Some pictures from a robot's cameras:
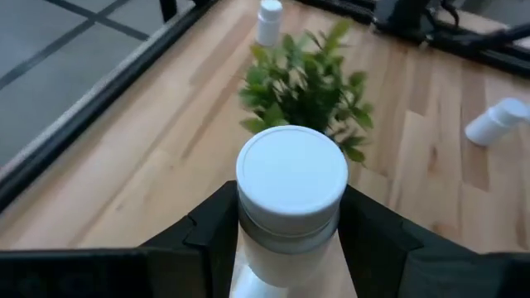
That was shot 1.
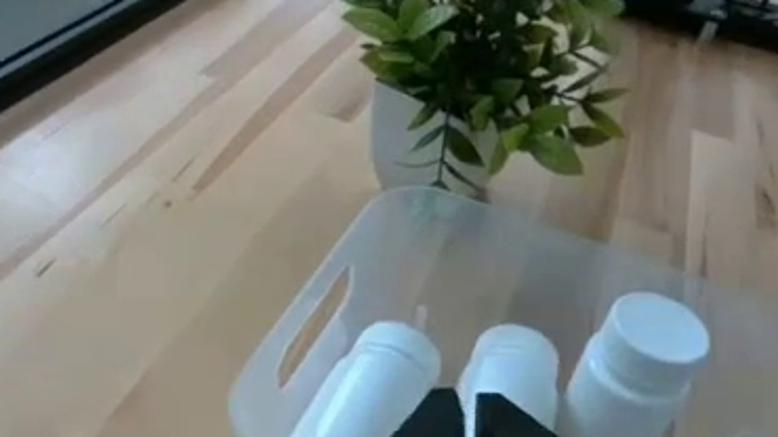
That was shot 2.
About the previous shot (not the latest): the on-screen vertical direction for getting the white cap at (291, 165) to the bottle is up
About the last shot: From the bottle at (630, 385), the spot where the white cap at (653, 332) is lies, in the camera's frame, 0.8 centimetres to the right, 1.9 centimetres up and 0.2 centimetres back.
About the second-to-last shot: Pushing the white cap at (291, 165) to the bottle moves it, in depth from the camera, farther
